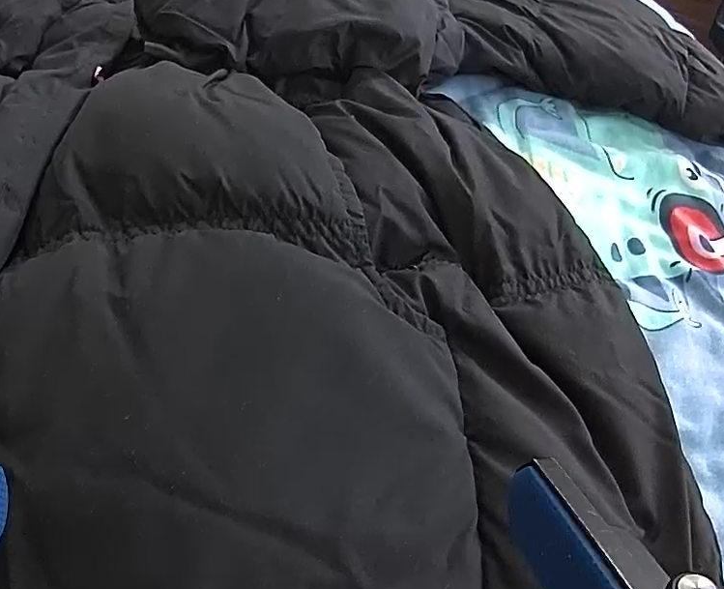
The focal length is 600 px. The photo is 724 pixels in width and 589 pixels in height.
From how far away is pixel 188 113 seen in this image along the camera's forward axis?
22.8cm

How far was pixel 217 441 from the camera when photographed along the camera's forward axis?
15.9 cm

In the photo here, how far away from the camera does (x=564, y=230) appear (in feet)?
0.85

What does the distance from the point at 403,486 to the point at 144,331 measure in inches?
3.53

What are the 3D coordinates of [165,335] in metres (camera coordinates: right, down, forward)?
(-0.058, 0.012, 0.172)

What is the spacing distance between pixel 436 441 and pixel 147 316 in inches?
3.77

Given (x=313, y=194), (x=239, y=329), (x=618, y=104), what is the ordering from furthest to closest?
1. (x=618, y=104)
2. (x=313, y=194)
3. (x=239, y=329)

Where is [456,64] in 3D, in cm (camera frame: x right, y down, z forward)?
(6.5, -14.7, 36.3)

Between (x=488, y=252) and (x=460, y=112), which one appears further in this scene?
(x=460, y=112)

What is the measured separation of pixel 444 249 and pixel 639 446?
10.8 centimetres

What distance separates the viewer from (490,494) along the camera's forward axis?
17.4cm

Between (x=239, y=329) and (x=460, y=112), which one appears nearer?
(x=239, y=329)

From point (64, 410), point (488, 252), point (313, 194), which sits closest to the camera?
point (64, 410)

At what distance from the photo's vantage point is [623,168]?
1.227ft

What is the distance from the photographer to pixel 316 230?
0.21m

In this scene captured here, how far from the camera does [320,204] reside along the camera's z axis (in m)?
0.21

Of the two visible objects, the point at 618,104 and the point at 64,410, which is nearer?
the point at 64,410

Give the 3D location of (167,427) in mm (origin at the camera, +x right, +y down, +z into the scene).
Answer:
(-53, 38, 158)

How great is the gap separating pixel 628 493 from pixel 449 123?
19.1cm

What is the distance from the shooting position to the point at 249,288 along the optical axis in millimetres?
186

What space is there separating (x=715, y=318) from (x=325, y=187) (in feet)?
0.82

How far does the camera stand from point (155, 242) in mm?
195

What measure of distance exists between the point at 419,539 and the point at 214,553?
5.6 centimetres
